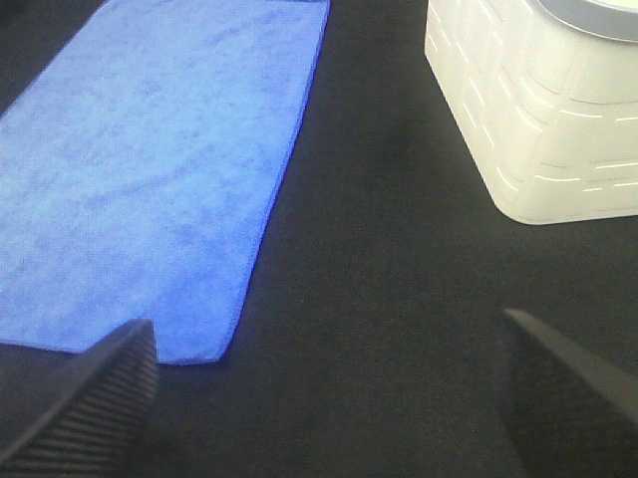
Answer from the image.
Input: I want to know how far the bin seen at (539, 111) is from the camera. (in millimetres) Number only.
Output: 350
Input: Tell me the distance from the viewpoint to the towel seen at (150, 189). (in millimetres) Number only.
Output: 466
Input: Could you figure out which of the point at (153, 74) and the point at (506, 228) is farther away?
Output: point at (153, 74)
